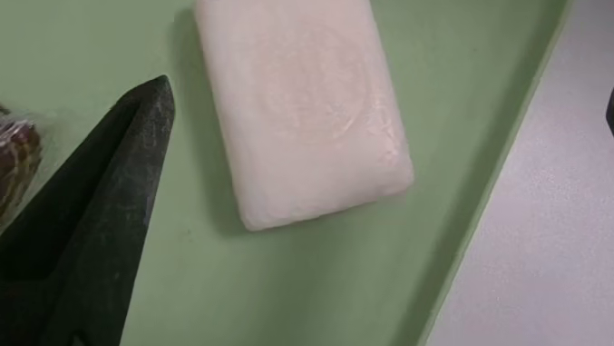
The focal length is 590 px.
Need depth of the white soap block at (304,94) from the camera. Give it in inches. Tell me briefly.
About 7.4 inches.
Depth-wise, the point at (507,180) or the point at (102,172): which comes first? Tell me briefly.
Pretty sure it's the point at (102,172).
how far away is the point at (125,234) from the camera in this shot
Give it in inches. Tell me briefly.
About 3.8 inches from the camera.
